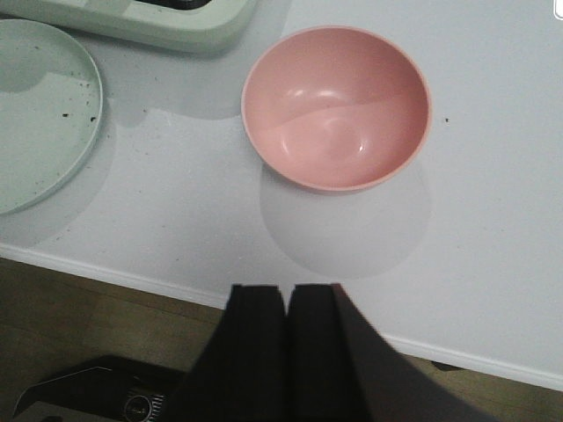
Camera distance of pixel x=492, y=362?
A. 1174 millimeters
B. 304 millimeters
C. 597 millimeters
B. 304 millimeters

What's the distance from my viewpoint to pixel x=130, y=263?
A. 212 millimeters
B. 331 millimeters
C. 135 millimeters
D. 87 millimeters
B. 331 millimeters

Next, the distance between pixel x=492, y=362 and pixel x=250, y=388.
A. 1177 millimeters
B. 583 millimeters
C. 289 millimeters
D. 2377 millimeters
C. 289 millimeters

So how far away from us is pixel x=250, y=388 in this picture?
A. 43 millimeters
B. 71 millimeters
B. 71 millimeters

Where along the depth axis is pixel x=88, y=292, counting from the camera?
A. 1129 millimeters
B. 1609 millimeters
A. 1129 millimeters

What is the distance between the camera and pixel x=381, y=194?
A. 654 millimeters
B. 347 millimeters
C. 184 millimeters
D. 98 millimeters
B. 347 millimeters

